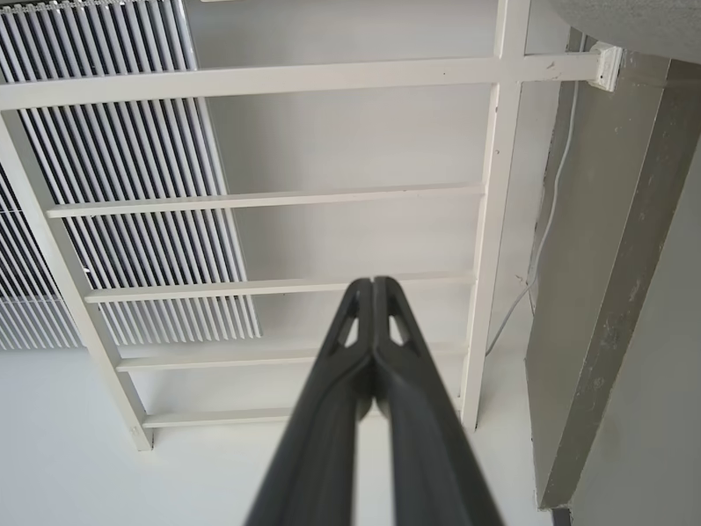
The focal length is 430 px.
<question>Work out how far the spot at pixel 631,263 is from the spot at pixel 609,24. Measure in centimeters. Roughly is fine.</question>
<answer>50 centimeters or so.</answer>
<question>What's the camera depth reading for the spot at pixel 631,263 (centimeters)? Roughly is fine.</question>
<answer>It's 67 centimeters away.</answer>
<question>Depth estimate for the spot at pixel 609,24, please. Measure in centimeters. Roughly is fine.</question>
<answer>Depth: 28 centimeters.</answer>
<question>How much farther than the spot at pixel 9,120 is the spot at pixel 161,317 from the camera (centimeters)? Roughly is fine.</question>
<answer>The gap is 35 centimeters.</answer>
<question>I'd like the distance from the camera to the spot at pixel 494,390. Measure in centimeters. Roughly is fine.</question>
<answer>Approximately 110 centimeters.</answer>
